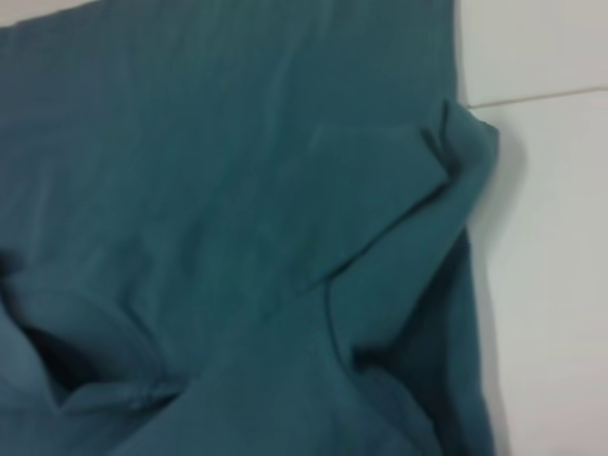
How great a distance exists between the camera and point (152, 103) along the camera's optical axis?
391 mm

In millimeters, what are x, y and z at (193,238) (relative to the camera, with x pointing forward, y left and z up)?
(308, 62, -4)

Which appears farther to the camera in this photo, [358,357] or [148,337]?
[148,337]

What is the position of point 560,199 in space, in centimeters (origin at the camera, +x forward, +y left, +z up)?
(26.1, -11.3, 1.4)

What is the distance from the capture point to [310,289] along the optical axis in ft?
0.868

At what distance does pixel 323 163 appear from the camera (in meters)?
0.311

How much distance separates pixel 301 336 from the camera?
9.65 inches

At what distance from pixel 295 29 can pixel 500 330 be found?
9.80 inches

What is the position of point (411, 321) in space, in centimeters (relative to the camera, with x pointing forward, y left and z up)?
(24.4, -4.3, -3.8)

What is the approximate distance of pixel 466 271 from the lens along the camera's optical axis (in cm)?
25.1

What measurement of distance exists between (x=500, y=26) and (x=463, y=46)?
2.4 centimetres

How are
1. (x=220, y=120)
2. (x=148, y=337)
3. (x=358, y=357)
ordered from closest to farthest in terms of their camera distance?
(x=358, y=357), (x=148, y=337), (x=220, y=120)

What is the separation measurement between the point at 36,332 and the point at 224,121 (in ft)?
0.526

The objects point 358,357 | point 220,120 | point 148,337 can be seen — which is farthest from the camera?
point 220,120

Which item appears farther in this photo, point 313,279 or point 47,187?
point 47,187

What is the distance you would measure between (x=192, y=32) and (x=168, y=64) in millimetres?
33

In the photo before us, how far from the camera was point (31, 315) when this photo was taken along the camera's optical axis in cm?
31.1

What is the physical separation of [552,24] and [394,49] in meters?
0.087

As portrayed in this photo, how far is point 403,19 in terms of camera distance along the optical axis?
1.186ft

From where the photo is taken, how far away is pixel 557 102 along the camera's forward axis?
291 millimetres

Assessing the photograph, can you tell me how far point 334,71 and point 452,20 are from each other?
7.6 cm

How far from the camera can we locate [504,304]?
0.792 feet

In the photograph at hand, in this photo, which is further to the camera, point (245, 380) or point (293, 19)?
point (293, 19)
